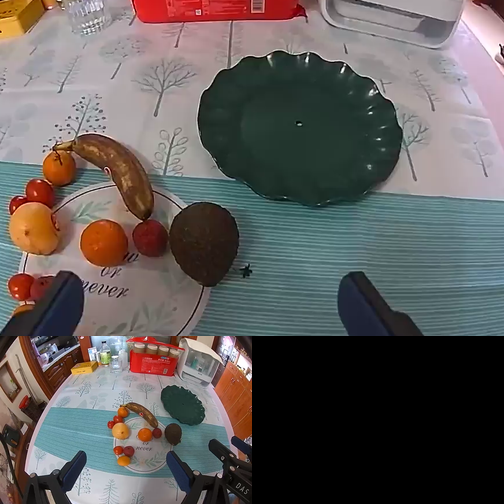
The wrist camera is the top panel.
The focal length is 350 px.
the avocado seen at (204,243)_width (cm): 6.3
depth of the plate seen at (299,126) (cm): 40.8
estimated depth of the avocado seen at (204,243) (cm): 28.7
